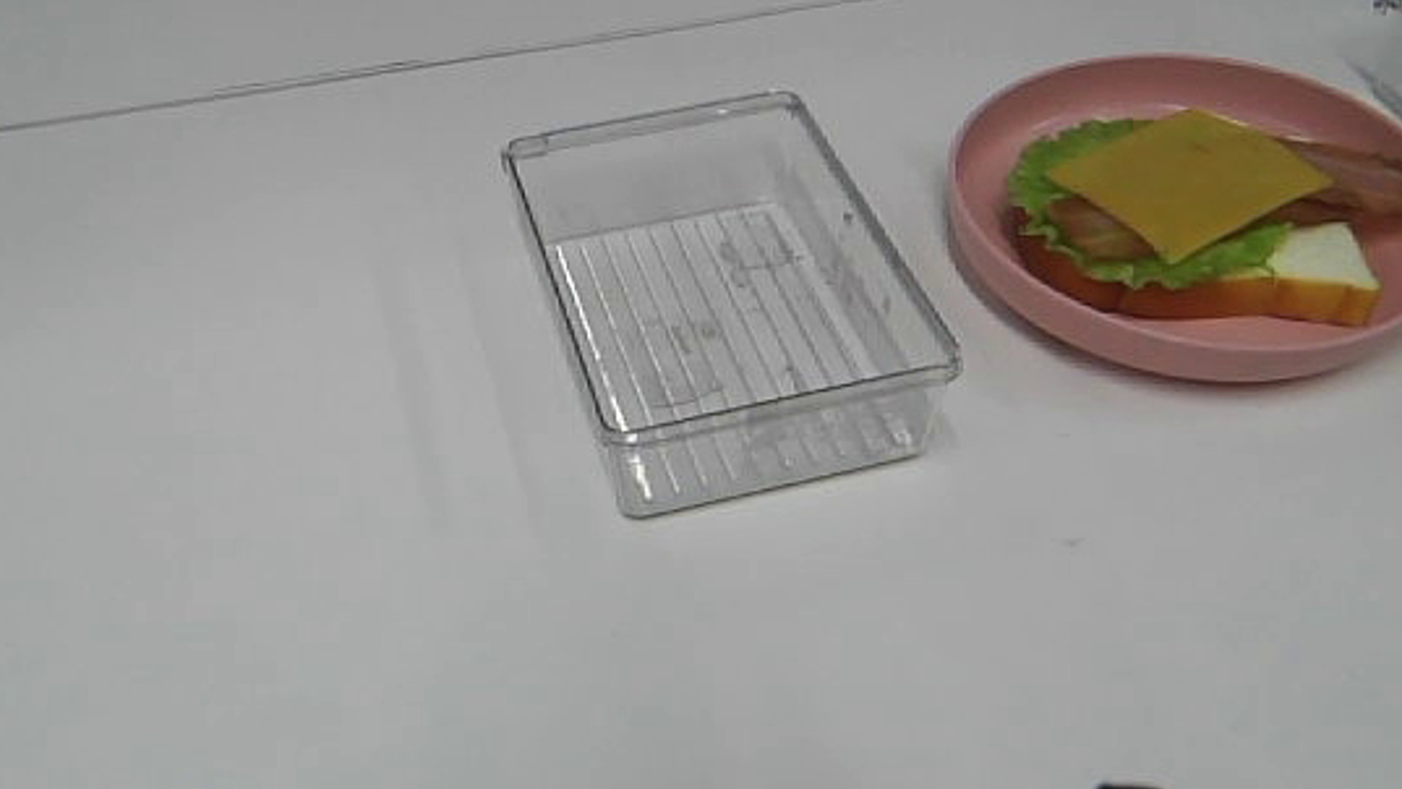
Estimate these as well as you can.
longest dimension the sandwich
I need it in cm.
Best guess, 15.5 cm.
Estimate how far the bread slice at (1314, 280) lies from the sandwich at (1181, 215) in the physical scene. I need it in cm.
Roughly 5.7 cm.
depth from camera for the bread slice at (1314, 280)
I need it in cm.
Around 51.6 cm.
